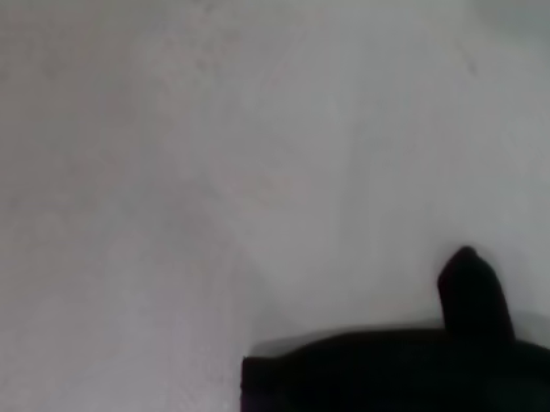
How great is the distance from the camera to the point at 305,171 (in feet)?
0.730

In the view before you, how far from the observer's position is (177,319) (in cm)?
22.7

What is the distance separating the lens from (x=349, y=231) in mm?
222

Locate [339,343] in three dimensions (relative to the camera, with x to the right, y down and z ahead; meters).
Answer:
(0.018, 0.039, 0.222)

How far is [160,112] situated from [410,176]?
0.072 metres

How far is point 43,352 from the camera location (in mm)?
229

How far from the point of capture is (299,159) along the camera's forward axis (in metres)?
0.223

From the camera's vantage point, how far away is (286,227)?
0.224 metres

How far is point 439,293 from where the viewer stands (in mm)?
222

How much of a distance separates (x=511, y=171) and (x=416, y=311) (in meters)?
0.046

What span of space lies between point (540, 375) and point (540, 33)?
91 millimetres

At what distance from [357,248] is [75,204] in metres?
0.082

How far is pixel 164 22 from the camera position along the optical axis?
22.6 cm

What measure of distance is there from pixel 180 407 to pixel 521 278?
0.336 feet

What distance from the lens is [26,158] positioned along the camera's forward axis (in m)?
0.229

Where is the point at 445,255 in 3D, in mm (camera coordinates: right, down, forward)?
(47, 14, 221)

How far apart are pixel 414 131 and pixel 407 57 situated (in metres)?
0.020

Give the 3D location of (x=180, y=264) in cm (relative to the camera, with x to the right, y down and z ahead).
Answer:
(-2.7, 1.7, 22.6)
